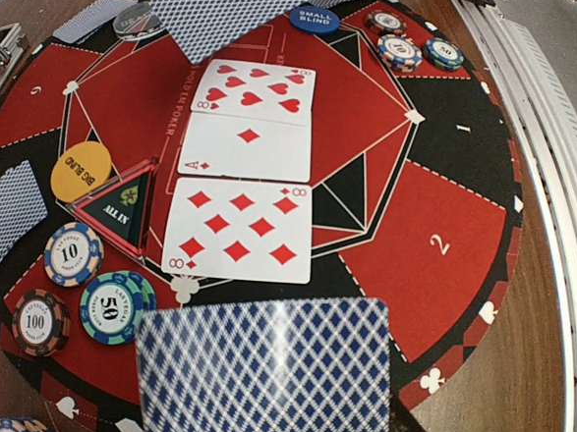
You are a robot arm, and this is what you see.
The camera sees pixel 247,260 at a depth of 7.2 inches.
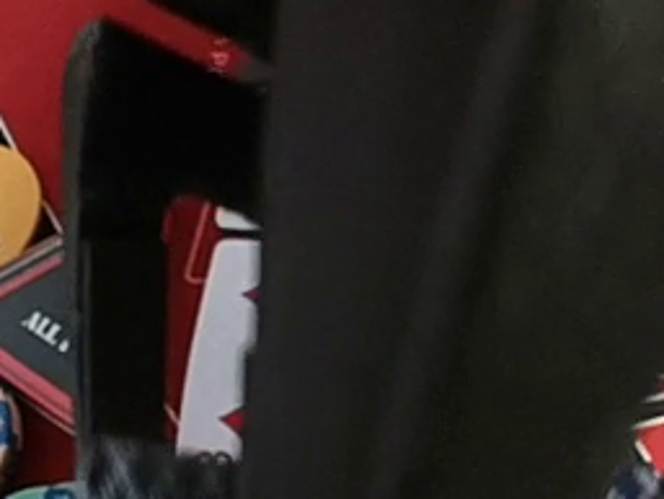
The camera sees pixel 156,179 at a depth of 3.8 inches.
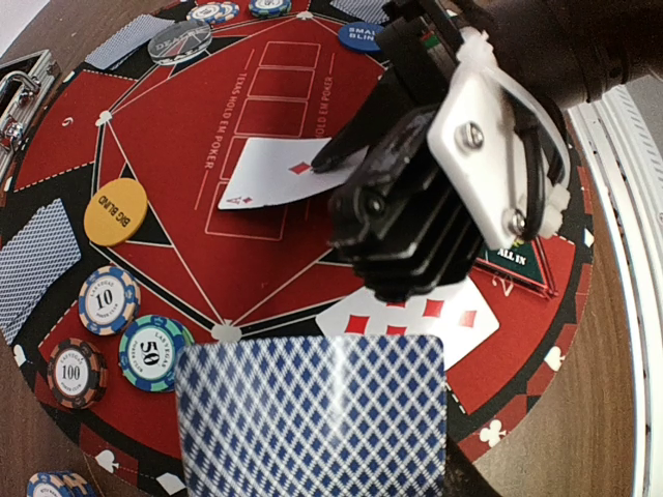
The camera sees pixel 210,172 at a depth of 8.1 inches.
